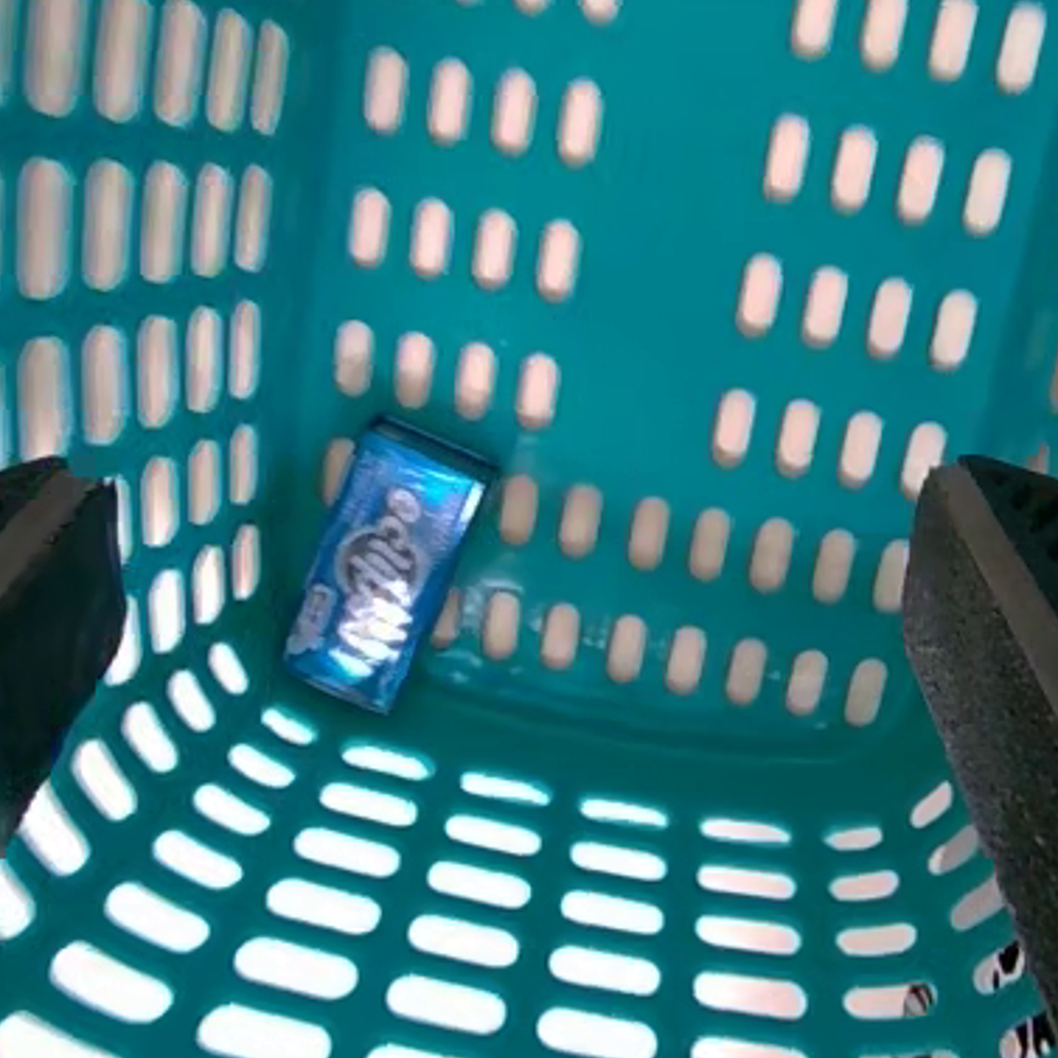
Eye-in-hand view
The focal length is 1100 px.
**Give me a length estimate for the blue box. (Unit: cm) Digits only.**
8.0

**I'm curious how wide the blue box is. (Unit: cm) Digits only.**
3.7

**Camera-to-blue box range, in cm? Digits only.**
30.3

